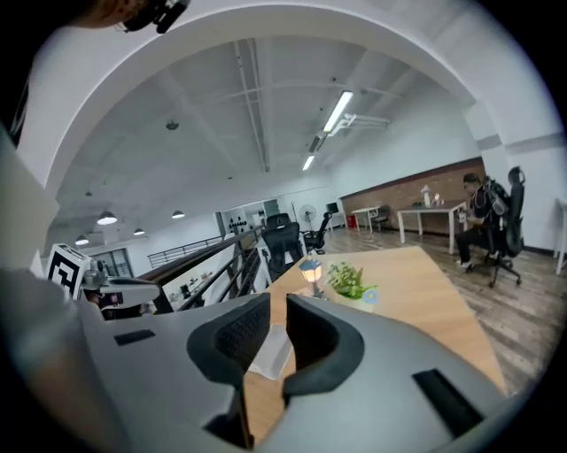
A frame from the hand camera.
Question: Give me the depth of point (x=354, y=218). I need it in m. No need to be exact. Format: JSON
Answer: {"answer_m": 4.81}

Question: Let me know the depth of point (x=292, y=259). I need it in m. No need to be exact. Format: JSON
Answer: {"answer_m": 1.75}

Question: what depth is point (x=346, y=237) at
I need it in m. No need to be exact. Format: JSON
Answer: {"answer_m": 3.91}

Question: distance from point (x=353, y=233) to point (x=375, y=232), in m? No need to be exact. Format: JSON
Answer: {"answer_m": 0.76}

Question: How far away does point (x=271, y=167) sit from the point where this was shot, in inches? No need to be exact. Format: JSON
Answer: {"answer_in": 202}

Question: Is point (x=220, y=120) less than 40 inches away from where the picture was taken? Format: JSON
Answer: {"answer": false}

